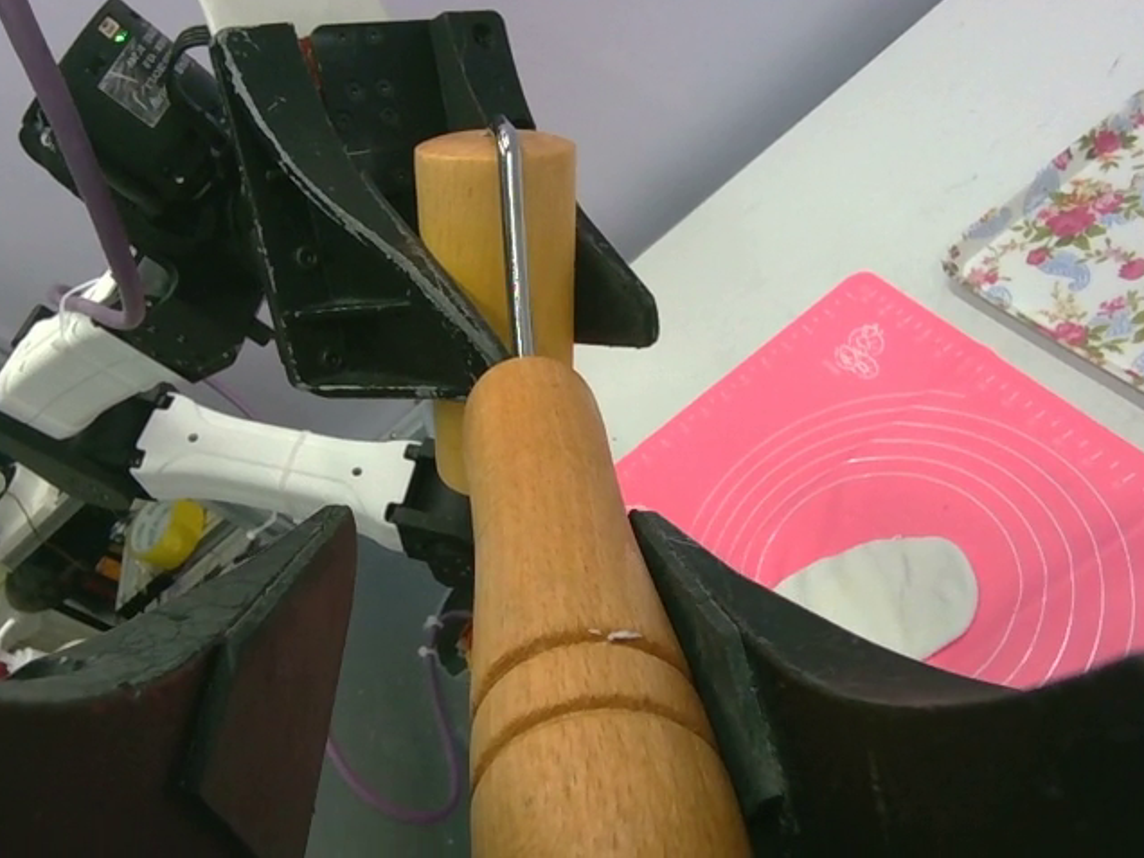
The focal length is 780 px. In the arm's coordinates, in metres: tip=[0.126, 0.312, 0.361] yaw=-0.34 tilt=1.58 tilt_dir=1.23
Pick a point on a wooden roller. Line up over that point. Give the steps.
Wooden roller: at (454, 157)
Spot straight below the gripper: (947, 857)
Gap right in the image ≈ 0.010 m (as if seen from straight overhead; perspective puts the point's pixel left of the landing spot)
Gap up in the image ≈ 0.083 m
Image right, in the arm's axes = (cos(yaw), sin(yaw)) = (cos(-0.34), sin(-0.34)) = (0.943, -0.333)
Image up, in the arm's axes = (-sin(yaw), cos(yaw)) = (0.333, 0.943)
Move = gap right × image right + gap up × image up = 0.010 × (0.943, -0.333) + 0.083 × (0.333, 0.943) = (0.037, 0.075) m
Goal = tip + move = (0.126, 0.312) + (0.037, 0.075) = (0.163, 0.387) m
Length of the move = √(0.037² + 0.075²) = 0.084 m
Lined up to begin with (within 0.02 m)? 0.084 ≥ 0.02, so no
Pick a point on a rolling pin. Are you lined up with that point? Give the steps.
Rolling pin: at (601, 781)
Spot straight below the gripper: (947, 857)
Gap right in the image ≈ 0.036 m (as if seen from straight overhead; perspective puts the point's pixel left of the landing spot)
Gap up in the image ≈ -0.059 m (as if seen from straight overhead; perspective puts the point's pixel above the landing spot)
Image right, in the arm's axes = (cos(yaw), sin(yaw)) = (cos(-0.34), sin(-0.34)) = (0.943, -0.333)
Image up, in the arm's axes = (-sin(yaw), cos(yaw)) = (0.333, 0.943)
Move = gap right × image right + gap up × image up = 0.036 × (0.943, -0.333) + (-0.059) × (0.333, 0.943) = (0.014, -0.068) m
Goal = tip + move = (0.126, 0.312) + (0.014, -0.068) = (0.140, 0.244) m
Length of the move = √(0.014² + (-0.068)²) = 0.069 m
Lined up (within 0.02 m)? 0.069 ≥ 0.02, so no
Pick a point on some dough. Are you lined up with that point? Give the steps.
Dough: at (893, 589)
Spot straight below the gripper: (947, 857)
Gap right in the image ≈ 0.017 m (as if seen from straight overhead; perspective puts the point's pixel left of the landing spot)
Gap up in the image ≈ 0.138 m
Image right, in the arm's axes = (cos(yaw), sin(yaw)) = (cos(-0.34), sin(-0.34)) = (0.943, -0.333)
Image up, in the arm's axes = (-sin(yaw), cos(yaw)) = (0.333, 0.943)
Move = gap right × image right + gap up × image up = 0.017 × (0.943, -0.333) + 0.138 × (0.333, 0.943) = (0.062, 0.124) m
Goal = tip + move = (0.126, 0.312) + (0.062, 0.124) = (0.188, 0.436) m
Length of the move = √(0.062² + 0.124²) = 0.139 m
Lined up (within 0.02 m)? 0.139 ≥ 0.02, so no
